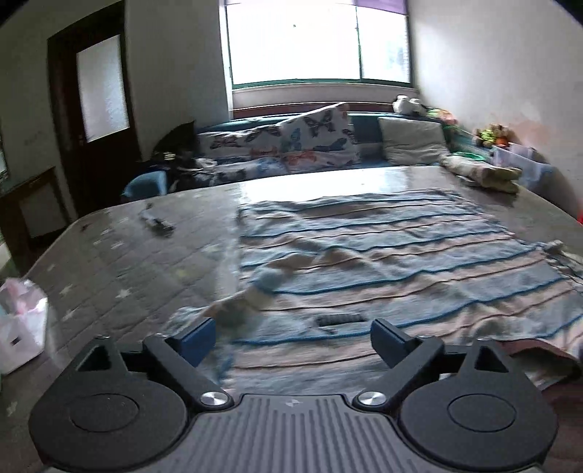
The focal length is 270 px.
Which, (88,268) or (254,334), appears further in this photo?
(88,268)

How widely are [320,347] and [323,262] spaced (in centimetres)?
12.3

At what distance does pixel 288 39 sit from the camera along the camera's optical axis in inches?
85.50

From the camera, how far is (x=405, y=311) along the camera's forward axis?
0.236m

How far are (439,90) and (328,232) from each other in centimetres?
288.6

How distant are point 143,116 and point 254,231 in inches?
81.37

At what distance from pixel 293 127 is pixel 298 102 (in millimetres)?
877

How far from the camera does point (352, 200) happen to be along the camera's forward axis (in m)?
0.438

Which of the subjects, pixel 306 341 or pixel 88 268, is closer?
pixel 306 341

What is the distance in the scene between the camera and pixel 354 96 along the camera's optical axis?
2.466 meters

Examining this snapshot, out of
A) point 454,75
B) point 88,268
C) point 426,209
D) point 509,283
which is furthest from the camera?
point 454,75

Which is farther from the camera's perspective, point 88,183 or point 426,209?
point 88,183

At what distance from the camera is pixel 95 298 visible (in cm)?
27.9

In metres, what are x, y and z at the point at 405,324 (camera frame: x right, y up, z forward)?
(0.098, -0.061, 0.221)

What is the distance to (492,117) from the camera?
1.615 meters

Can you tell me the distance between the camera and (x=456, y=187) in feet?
1.702

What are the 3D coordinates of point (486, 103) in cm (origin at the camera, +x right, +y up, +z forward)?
(166.3, 131.7, 161.9)

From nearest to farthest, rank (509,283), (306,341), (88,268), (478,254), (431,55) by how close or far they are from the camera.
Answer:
1. (306,341)
2. (509,283)
3. (478,254)
4. (88,268)
5. (431,55)

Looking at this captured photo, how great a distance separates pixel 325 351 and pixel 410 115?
8.105 feet

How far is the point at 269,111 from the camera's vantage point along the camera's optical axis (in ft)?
6.986

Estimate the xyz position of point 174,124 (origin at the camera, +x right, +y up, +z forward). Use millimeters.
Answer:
(-938, 1029, 1802)

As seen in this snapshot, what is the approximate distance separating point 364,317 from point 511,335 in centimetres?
14.8

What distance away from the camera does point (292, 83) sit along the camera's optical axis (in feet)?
7.767
